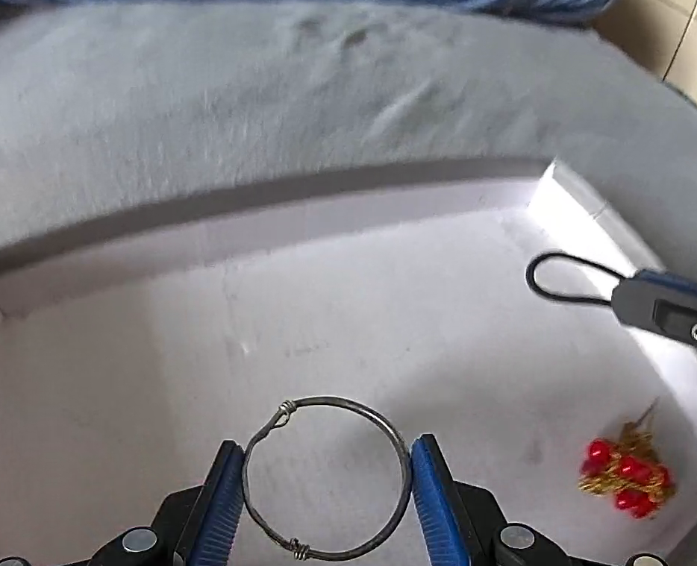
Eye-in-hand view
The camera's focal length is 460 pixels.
The estimated depth of the spot at pixel [586, 422] from the camera is sixteen centimetres.
The spot at pixel [426, 274] appears at a camera distance of twenty centimetres.
The picture puts the spot at pixel [154, 329] at a depth of sixteen centimetres.
The spot at pixel [154, 329] and the spot at pixel [632, 389] are twenty-one centimetres apart.
The Euclidean distance from the spot at pixel [466, 271] to the spot at pixel [426, 274] measures two centimetres.
